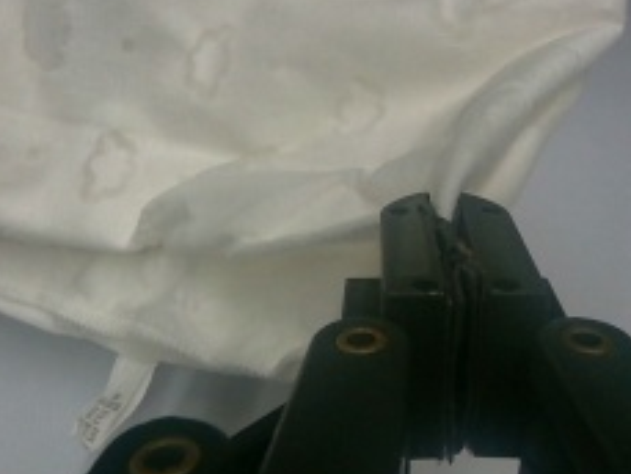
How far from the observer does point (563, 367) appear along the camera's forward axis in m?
0.07

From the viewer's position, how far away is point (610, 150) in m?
0.19

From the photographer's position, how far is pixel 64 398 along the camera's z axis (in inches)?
7.74

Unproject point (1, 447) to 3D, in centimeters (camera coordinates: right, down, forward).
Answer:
(-9.5, 6.4, 19.4)

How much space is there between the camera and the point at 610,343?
0.07m

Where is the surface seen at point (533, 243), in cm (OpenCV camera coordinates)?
(6.9, 0.2, 18.3)

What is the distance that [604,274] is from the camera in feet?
0.57

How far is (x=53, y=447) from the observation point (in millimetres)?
190

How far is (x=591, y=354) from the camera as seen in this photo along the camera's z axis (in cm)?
6.8

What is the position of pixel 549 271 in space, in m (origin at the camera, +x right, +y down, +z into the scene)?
(0.072, 0.011, 0.178)

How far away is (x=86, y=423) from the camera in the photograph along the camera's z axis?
0.624 feet

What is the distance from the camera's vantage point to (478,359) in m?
0.08
